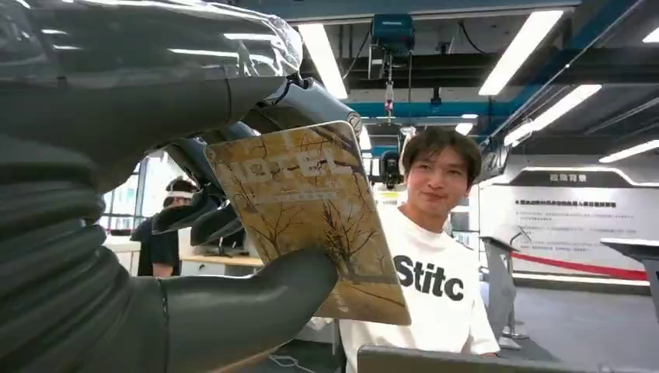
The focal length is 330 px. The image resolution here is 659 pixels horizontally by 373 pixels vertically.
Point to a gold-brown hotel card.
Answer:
(311, 218)

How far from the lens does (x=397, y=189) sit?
191.6cm

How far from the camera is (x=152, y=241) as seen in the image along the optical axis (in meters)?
1.66

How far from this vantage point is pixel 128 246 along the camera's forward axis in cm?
57.5

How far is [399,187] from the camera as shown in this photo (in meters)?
1.92
